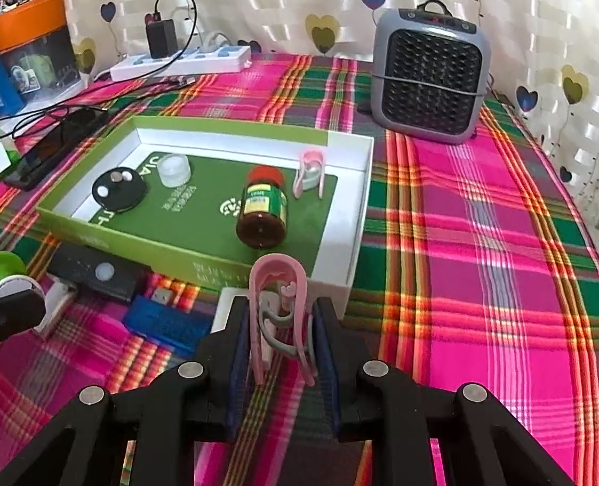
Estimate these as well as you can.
The upright pink clip located at [279, 293] is at a depth of 120mm.
Comparing how far point [396, 112] and point [277, 397] are from the camera, the nearer is point [277, 397].
Going straight from point [536, 168] to the upright pink clip located at [279, 293] covers 348mm.
The estimated depth of point [485, 5] from the camera is 363mm.
Of the pair point [536, 168] and point [34, 78], the one farther out is point [34, 78].
